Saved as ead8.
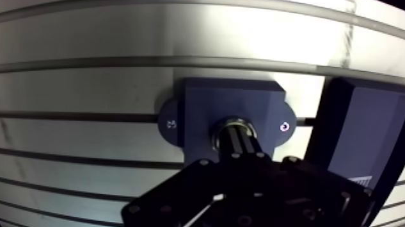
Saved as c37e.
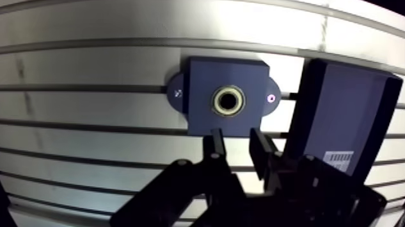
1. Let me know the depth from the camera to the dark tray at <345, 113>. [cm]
26.7
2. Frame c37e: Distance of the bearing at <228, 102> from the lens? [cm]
23.5
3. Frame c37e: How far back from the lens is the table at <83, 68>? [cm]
23.8
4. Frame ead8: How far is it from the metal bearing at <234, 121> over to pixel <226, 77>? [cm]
3.8
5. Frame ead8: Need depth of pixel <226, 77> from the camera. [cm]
19.4
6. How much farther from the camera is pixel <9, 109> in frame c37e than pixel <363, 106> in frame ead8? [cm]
4.8
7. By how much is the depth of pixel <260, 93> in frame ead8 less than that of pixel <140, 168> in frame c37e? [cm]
12.1
